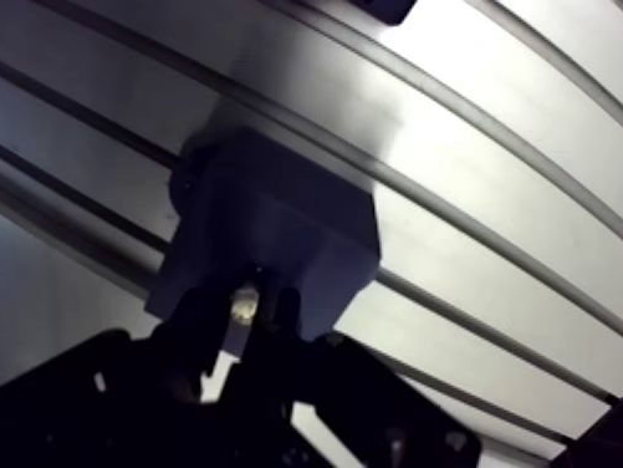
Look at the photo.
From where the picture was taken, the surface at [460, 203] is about 23.8 cm away.
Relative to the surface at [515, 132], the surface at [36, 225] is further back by 4.2 cm.
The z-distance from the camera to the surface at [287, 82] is 22.1 cm.
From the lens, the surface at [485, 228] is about 25.0 cm away.
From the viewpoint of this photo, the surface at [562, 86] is 20.7 cm away.
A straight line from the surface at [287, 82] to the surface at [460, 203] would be 10.6 cm long.
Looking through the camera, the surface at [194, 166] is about 23.1 cm away.
